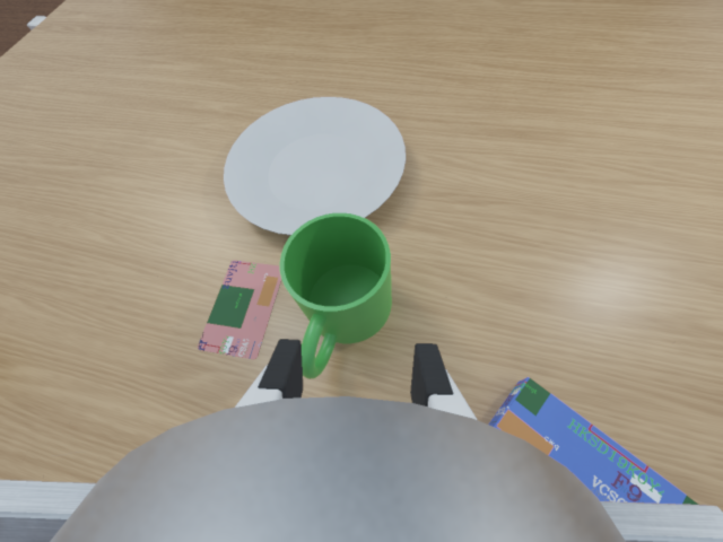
Taking depth into account, the card at column 242, row 309 and the plate at column 313, row 163 are 172 mm apart.
In this photo, of the point at column 703, row 20 and the plate at column 313, row 163, the more distant one is the point at column 703, row 20.
The front-to-back separation from the card at column 242, row 309 back to the point at column 80, row 242 is 52 mm.
Given the mug at column 337, row 277 and the point at column 162, row 28, the farther one from the lens is the point at column 162, row 28.
Depth comparison of the point at column 348, row 88 and the point at column 595, row 168: the farther is the point at column 348, row 88.
